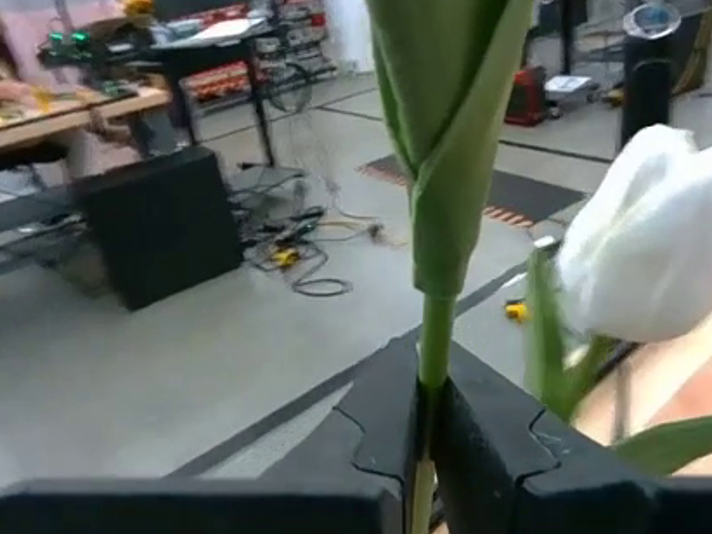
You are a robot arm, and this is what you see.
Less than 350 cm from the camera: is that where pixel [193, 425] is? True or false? True
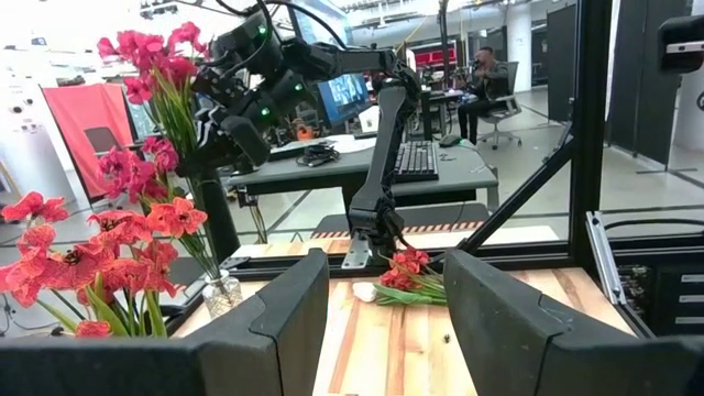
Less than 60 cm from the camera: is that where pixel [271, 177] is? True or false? False
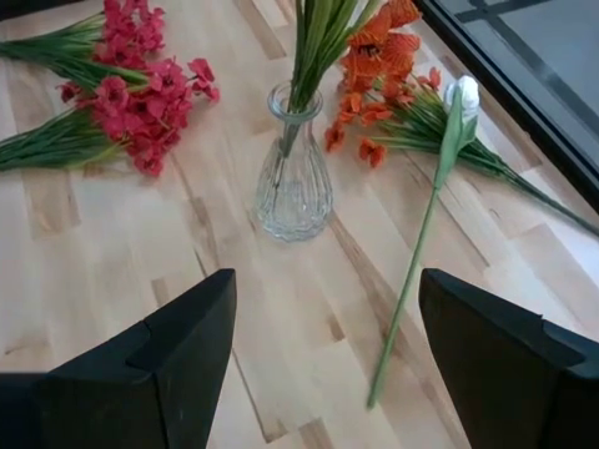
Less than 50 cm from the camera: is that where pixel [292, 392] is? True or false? True
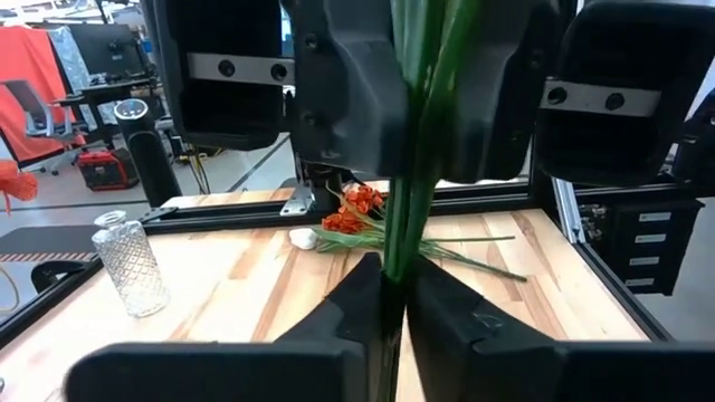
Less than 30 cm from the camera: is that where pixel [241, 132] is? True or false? True
